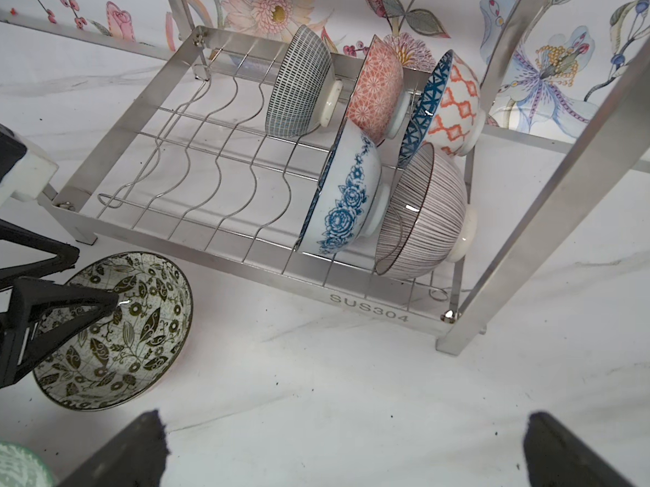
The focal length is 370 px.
Lateral alignment with the dish rack at (364,303): which direction should the gripper move?
[A] right [B] left
[A]
Is the blue floral bowl at (347,202) within 4.8 cm of where the gripper's forward line would pass?
[A] Yes [B] No
[A]
Would a 30 cm advance of the gripper leave its fingertips short of the spot where they're even with the blue floral bowl at (347,202)?
[A] No [B] Yes
[A]
To put the blue floral bowl at (347,202) at the dish rack at (364,303), which way in the frame must it move? Pick up or down.
[A] up [B] down
[B]
fingertips past the dish rack at (364,303) after moving the gripper 22 cm forward?
[A] No [B] Yes
[B]
